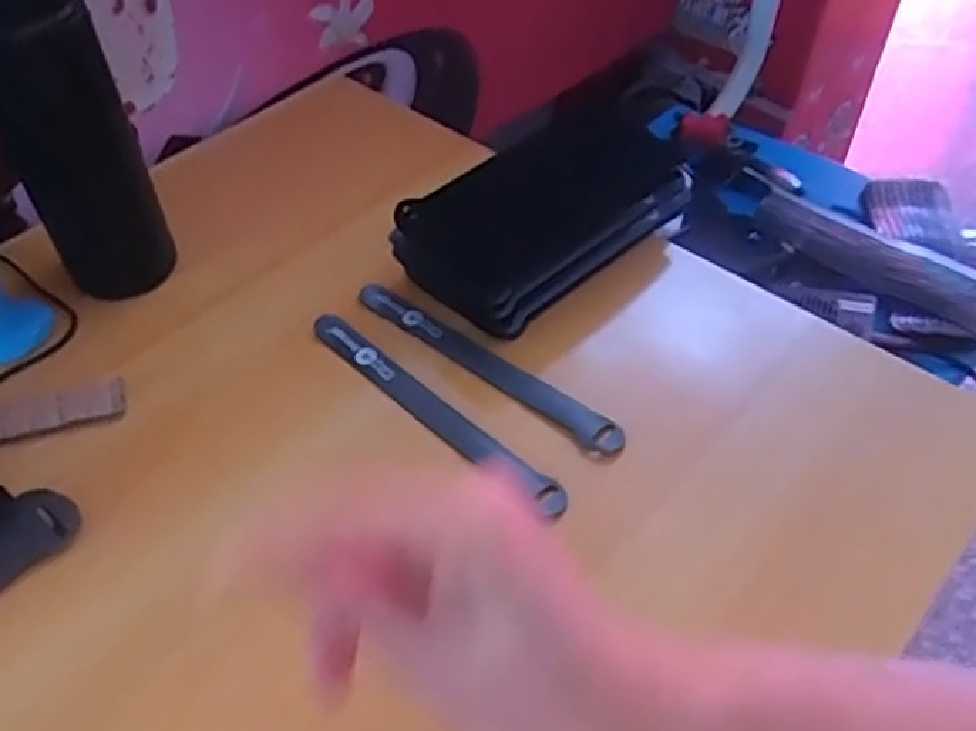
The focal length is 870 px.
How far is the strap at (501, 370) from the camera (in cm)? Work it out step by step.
Edge pixels: (360, 294), (623, 448)
Actual span: about 18.1 cm
Span in pixels = sqrt((623 - 360)^2 + (448 - 294)^2) = 305 px
Distance = focal length * actual span / span in pixels = 870 * 18.1 / 305 = 51.6 cm
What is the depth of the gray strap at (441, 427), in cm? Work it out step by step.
Edge pixels: (315, 322), (564, 511)
Actual span: about 17.8 cm
Span in pixels = sqrt((564 - 315)^2 + (511 - 322)^2) = 313 px
Distance = focal length * actual span / span in pixels = 870 * 17.8 / 313 = 49.5 cm
